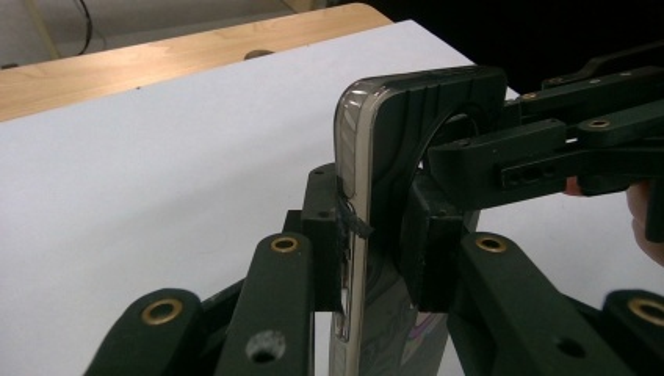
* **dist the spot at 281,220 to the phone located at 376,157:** 18.6 cm.
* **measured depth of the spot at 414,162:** 8.9 cm.
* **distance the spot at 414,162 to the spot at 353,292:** 3.9 cm.
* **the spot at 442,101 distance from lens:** 8.6 cm.
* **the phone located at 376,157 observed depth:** 8.3 cm.
